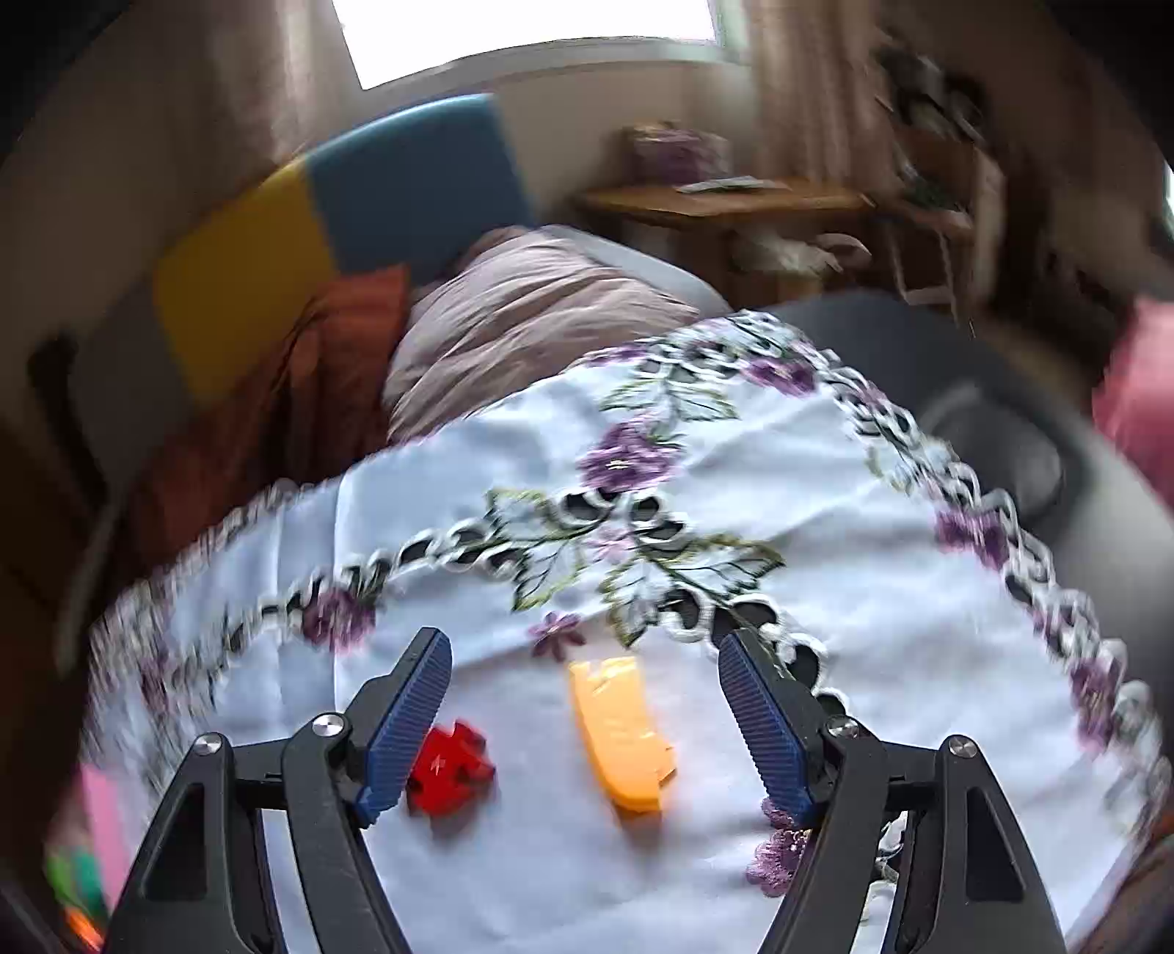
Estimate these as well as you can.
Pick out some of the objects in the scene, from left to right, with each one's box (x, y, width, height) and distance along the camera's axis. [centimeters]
white embroidered tablecloth: [87, 313, 1082, 641]; 26.3 cm
orange-brown cloth: [103, 266, 307, 334]; 47.9 cm
red plastic piece: [407, 721, 88, 95]; 16.9 cm
orange plastic piece: [569, 657, 106, 155]; 15.1 cm
wooden side table: [575, 179, 298, 128]; 61.5 cm

